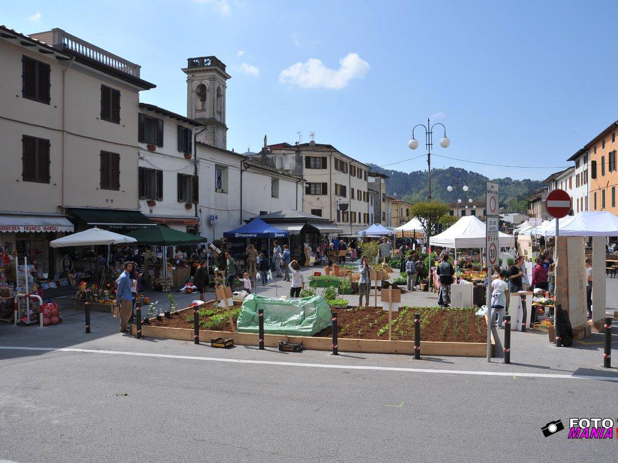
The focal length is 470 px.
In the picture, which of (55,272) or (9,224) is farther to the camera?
(55,272)

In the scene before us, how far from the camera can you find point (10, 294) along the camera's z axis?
13976 mm

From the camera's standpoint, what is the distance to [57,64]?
19.7m

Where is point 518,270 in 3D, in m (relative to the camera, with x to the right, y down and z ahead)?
(6.15, 1.15, 13.79)

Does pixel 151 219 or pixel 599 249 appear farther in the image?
pixel 151 219

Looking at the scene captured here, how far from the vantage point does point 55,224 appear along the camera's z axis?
18537 millimetres

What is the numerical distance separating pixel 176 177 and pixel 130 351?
59.8 ft

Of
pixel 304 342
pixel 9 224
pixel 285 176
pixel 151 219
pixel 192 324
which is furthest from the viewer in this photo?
pixel 285 176

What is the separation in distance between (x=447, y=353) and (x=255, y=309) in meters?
4.55

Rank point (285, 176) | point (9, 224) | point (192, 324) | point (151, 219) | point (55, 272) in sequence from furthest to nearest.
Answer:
point (285, 176)
point (151, 219)
point (55, 272)
point (9, 224)
point (192, 324)

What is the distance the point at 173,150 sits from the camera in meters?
26.9

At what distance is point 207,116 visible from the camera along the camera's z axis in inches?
1437

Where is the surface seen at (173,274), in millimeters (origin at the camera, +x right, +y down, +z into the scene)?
(-5758, 1836, 20124)

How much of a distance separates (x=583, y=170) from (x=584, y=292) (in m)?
43.8

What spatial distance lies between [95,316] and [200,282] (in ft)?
11.8

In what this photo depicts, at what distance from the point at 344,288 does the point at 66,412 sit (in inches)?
516

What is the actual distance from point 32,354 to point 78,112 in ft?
45.9

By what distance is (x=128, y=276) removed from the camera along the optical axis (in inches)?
490

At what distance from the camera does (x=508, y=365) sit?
28.1 feet

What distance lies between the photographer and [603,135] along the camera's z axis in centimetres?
4074

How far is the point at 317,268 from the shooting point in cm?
3078

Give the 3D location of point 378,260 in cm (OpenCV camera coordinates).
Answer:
(372, 154, 2511)

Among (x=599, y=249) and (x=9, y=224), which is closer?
(x=599, y=249)
